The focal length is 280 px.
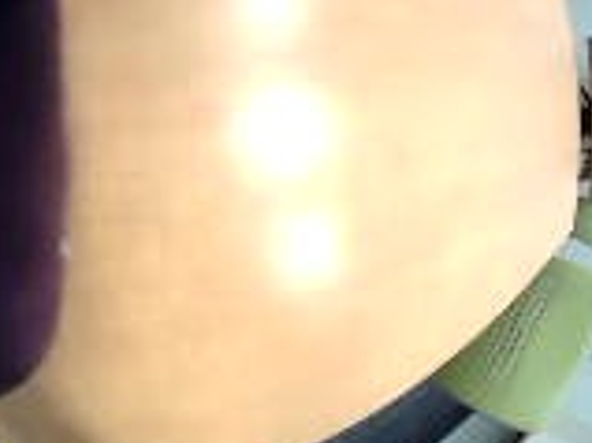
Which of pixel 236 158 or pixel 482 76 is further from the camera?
pixel 482 76

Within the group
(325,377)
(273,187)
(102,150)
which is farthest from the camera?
(325,377)

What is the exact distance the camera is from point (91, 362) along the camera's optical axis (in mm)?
88

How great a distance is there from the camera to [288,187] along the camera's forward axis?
0.108 metres

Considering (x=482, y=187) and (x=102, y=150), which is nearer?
(x=102, y=150)

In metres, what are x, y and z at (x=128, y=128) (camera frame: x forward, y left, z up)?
(0.079, 0.054, 0.028)

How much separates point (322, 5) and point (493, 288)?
0.836ft

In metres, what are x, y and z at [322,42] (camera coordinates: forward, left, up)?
(0.099, -0.010, 0.072)

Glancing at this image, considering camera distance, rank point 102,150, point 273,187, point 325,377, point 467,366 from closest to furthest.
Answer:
point 102,150 < point 273,187 < point 325,377 < point 467,366

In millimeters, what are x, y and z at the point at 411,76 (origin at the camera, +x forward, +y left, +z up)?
(122, -58, 72)

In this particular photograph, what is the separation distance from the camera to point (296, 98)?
0.100 metres

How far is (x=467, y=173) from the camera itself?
0.159m

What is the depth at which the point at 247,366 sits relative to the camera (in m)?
0.120

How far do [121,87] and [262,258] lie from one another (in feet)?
0.259

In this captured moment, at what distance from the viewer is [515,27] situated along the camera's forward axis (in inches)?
6.31

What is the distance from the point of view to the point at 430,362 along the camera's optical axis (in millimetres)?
192

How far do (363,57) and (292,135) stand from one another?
0.163ft

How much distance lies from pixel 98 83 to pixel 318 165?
85mm

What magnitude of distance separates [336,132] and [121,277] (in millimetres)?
99

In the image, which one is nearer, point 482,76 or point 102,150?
point 102,150

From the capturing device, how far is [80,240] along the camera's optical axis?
8.0cm

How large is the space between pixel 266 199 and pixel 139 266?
0.052m

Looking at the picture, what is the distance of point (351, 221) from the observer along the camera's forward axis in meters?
0.125
